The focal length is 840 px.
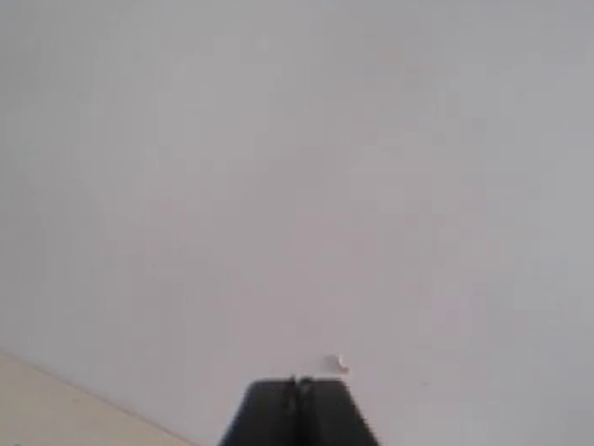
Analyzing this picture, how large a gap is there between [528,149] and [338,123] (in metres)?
0.138

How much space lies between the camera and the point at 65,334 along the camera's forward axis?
27.09 inches

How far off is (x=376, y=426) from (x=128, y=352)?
0.696 ft

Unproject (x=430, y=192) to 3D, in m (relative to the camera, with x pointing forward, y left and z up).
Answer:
(0.626, -0.100, 0.023)

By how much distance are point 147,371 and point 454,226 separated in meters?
0.277

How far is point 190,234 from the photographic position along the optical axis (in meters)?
0.652

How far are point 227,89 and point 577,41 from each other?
248 millimetres

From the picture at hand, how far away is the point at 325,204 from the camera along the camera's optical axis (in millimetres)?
636

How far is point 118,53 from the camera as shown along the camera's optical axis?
0.612 meters

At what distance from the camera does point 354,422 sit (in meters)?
0.102

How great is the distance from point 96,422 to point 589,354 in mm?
393

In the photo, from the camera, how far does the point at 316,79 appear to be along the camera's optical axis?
60.6 cm

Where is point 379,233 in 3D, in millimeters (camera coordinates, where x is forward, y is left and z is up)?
(639, -63, -8)

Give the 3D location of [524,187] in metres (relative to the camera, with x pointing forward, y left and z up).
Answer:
(0.618, -0.167, 0.026)

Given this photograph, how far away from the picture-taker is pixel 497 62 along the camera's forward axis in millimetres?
591

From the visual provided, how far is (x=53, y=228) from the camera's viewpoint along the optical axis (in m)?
0.660

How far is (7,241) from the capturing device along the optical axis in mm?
667

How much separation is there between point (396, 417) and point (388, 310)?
9.6 centimetres
